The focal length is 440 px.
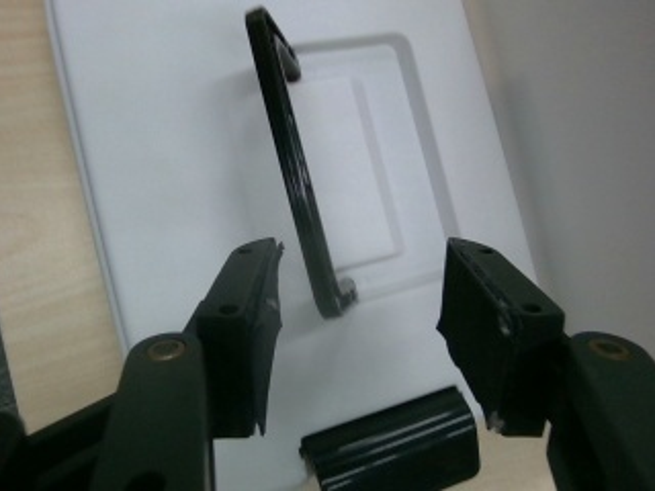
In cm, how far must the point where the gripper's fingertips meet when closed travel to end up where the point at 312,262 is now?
2.6

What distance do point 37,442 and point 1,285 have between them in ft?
0.462

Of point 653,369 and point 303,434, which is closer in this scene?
point 653,369

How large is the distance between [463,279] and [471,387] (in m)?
0.022

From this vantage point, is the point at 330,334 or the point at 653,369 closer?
the point at 653,369

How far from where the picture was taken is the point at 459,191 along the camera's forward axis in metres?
0.197

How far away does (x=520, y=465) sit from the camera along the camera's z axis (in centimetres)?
21.7

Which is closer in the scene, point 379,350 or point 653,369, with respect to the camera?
point 653,369

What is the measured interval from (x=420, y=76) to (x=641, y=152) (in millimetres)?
91

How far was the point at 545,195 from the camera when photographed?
7.68 inches

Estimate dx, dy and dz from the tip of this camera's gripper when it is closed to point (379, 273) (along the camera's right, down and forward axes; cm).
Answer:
(1.4, 0.5, 7.2)

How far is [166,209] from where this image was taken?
16.8 centimetres

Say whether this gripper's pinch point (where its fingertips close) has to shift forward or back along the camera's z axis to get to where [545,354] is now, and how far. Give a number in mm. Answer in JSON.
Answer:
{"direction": "back", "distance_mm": 39}

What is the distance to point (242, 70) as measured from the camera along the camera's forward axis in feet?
0.583

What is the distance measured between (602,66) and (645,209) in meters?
0.053

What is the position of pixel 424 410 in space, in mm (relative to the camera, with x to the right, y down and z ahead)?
(38, 65, 175)

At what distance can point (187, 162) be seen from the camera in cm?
17.0

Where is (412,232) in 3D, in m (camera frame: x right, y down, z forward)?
(0.036, -0.006, 0.190)

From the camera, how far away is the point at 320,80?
18.7 cm

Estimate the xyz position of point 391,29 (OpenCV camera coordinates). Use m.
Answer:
(0.028, -0.095, 0.195)

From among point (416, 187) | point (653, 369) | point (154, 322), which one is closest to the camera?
point (653, 369)

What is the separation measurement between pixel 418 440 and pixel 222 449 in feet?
0.243

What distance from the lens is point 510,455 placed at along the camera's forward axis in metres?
0.216

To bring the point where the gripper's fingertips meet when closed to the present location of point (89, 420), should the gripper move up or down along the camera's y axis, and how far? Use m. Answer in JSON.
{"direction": "down", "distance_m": 0.019}

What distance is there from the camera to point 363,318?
0.180 metres

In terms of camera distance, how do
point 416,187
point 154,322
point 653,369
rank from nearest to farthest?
point 653,369
point 154,322
point 416,187

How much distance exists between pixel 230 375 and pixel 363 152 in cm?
13.3
